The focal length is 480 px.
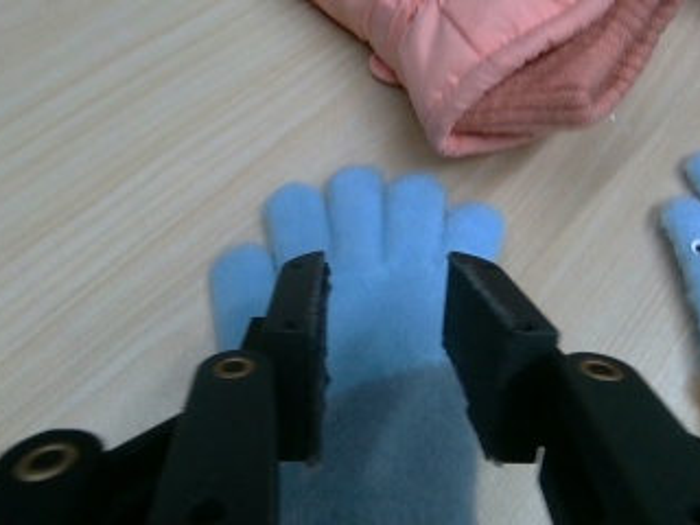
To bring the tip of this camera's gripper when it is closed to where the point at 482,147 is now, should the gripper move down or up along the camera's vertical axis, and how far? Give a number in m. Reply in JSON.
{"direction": "up", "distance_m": 0.044}

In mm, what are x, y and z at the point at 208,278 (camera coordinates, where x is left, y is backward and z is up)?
(44, -148, -5)

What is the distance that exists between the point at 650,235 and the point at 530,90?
6.7 cm

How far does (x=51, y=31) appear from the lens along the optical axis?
0.196m

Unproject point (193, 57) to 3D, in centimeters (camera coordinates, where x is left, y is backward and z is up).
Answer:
(6.3, -19.0, 8.3)

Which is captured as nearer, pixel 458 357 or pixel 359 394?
pixel 458 357

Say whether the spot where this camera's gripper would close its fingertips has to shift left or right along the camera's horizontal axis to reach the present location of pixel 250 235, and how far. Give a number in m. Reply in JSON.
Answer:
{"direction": "left", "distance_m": 0.041}

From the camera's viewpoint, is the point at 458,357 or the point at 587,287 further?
the point at 587,287

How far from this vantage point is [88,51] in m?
0.191

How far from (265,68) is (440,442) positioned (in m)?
0.151

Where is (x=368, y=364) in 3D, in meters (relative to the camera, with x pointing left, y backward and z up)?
(-0.005, -0.138, -0.029)

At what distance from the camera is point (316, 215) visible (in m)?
0.158

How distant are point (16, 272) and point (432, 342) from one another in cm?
13.2

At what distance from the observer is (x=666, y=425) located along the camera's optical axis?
5.9 cm

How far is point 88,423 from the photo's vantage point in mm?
129

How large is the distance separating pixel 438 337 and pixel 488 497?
0.044 m

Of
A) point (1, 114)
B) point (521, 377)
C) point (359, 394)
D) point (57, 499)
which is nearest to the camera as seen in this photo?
point (57, 499)

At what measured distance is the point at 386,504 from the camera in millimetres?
122

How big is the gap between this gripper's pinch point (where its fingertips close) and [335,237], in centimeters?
4.7

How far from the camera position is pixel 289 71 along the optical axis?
0.188 meters

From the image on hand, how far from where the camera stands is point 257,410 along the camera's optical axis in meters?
0.062

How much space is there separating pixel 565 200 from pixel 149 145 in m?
0.148

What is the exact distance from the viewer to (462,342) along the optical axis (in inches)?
3.70

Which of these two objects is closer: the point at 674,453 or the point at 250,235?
the point at 674,453

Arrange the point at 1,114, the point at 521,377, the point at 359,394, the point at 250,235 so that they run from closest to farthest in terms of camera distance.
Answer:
the point at 521,377 → the point at 359,394 → the point at 250,235 → the point at 1,114

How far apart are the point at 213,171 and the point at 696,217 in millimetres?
164

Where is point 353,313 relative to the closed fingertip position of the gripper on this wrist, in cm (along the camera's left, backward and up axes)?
(0.8, -3.0, -0.8)
